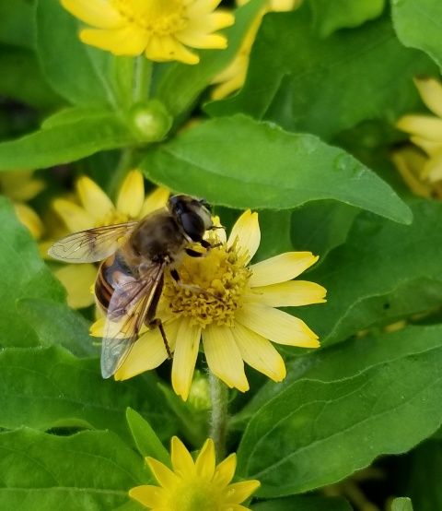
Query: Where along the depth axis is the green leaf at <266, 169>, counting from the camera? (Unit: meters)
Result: 0.149 meters
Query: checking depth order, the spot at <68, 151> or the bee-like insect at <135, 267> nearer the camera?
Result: The bee-like insect at <135, 267>
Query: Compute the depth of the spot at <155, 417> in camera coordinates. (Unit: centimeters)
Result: 14.4 centimeters
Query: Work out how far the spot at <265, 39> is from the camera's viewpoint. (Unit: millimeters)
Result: 163 millimeters
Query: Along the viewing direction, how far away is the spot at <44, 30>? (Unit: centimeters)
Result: 17.0 centimeters
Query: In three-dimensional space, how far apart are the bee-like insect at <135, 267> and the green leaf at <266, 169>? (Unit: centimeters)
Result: 2.3 centimeters
